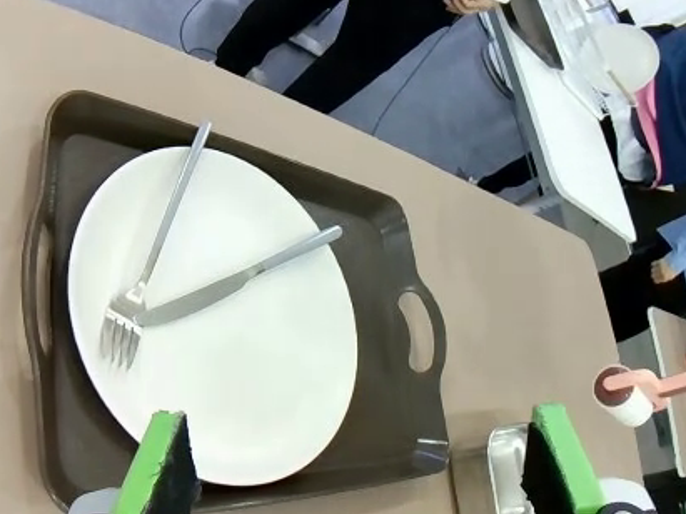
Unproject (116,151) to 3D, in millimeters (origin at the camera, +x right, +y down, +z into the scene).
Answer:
(-171, -79, 429)

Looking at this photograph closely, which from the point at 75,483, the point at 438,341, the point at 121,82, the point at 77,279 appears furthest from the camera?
the point at 438,341

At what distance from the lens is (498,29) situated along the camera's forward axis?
1.40 m

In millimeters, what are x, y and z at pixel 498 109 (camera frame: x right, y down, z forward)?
(944, -900, 3538)

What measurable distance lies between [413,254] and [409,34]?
827 mm

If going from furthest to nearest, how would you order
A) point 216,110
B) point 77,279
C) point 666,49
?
point 666,49, point 216,110, point 77,279

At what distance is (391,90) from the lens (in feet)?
8.54

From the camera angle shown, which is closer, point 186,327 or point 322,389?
point 186,327

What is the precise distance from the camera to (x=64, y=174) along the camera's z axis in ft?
1.28

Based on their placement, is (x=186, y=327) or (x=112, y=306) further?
(x=186, y=327)

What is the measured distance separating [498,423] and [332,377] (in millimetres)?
302

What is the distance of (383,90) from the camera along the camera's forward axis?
8.386 feet

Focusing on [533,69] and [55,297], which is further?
[533,69]

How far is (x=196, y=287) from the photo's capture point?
434 millimetres

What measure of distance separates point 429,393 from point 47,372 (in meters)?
0.37

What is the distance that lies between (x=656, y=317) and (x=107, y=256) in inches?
79.61

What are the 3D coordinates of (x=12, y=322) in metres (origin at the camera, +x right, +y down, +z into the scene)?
(-0.203, 0.040, 0.333)

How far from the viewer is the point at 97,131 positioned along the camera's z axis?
41.5 centimetres

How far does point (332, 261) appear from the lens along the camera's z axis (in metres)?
0.54

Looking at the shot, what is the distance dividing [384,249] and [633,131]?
1962 millimetres

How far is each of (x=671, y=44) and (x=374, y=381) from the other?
2.21 metres

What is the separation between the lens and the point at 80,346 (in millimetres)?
340

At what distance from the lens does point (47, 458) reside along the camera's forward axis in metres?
0.30
